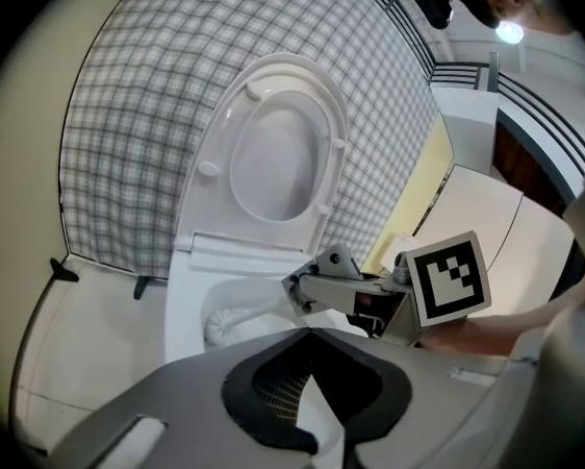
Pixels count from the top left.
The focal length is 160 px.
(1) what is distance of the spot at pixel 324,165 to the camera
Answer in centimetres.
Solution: 40.4 cm, roughly.
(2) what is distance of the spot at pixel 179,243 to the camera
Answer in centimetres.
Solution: 29.4 cm, roughly.
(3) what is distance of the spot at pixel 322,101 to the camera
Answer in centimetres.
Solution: 33.1 cm, roughly.
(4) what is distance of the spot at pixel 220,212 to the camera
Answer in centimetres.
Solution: 32.7 cm, roughly.
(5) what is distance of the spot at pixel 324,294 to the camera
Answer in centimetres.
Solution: 16.1 cm, roughly.
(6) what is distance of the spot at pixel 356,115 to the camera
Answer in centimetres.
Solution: 62.1 cm, roughly.
